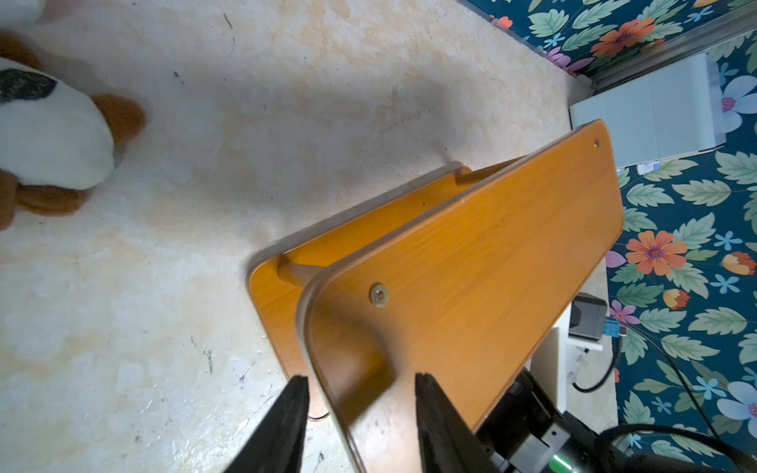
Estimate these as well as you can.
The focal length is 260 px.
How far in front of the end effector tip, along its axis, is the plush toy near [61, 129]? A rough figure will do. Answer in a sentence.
The along-axis distance from the fingertips to the plush toy near [61, 129] works out to 9 centimeters.
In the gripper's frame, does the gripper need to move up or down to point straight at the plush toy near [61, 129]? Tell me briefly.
The gripper should go up.
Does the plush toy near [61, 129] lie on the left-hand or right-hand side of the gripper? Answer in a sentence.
To bring the tool in line with the plush toy near [61, 129], nudge it left.
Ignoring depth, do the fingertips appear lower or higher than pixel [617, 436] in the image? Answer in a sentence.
The fingertips are higher in the image.
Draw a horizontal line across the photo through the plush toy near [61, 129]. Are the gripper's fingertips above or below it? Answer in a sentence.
In the photo, the gripper's fingertips are below the plush toy near [61, 129].
